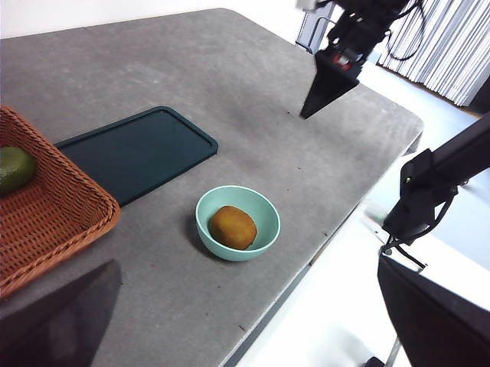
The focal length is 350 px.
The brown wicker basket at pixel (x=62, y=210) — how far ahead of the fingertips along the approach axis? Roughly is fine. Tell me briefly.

Roughly 322 mm.

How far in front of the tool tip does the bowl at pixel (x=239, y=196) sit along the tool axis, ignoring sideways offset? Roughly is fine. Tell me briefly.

387 mm forward.

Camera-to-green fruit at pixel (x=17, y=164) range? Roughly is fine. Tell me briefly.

The depth is 450 mm.

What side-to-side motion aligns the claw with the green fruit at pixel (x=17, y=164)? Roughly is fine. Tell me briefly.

Estimate: 301 mm to the left.

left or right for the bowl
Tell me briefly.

I'm going with left.

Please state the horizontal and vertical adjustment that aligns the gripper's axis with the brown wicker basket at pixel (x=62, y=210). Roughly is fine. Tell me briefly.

Shift 254 mm to the left and 127 mm down.

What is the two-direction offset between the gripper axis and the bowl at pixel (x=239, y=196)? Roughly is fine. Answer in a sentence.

It's 19 mm to the left and 134 mm down in the gripper's frame.

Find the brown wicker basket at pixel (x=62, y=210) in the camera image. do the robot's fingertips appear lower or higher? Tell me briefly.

In the camera image, the robot's fingertips appear lower than the brown wicker basket at pixel (x=62, y=210).

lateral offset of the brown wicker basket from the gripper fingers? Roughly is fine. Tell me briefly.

From here, 254 mm to the left.

